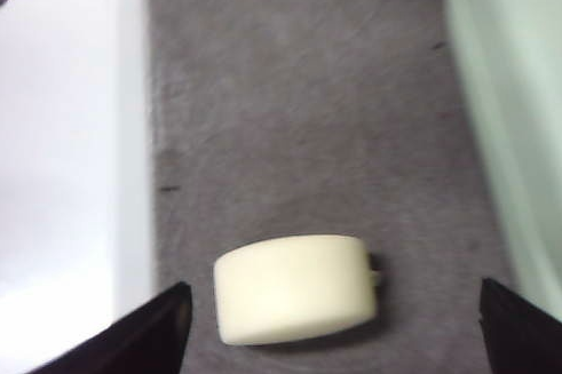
Lateral offset direction of the smooth bun @ (x=294, y=289) relative to the TCP: left or right? Use a full sentence.
Answer: In the photo, the smooth bun @ (x=294, y=289) is found to the left of the gripper.
From the fingertips, how far forward (along the gripper axis) is the smooth bun @ (x=294, y=289)? Use a full sentence.
Answer: Only counting the approach direction, the smooth bun @ (x=294, y=289) is forward of the fingertip plane by 57 millimeters.
